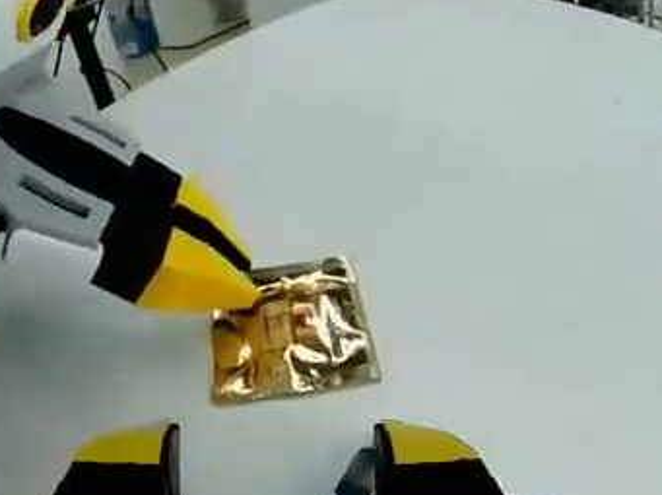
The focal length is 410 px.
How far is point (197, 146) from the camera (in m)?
0.30
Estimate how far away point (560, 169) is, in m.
0.21
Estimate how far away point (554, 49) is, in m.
0.36
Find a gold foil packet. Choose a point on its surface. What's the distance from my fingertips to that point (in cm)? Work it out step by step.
Where the fingertips would meet: pixel (312, 414), depth ≈ 12.8 cm
Gold foil packet: pixel (303, 340), depth ≈ 16.0 cm
Ahead = object depth - fingertip depth = 16.0 - 12.8 = 3.2 cm
Right of the fingertips ≈ -0.1 cm
Down from the fingertips ≈ -1.8 cm
Straight-line distance = √(ahead² + right² + down²) = √(3.2² + (-0.1)² + (-1.8)²) = 3.7 cm
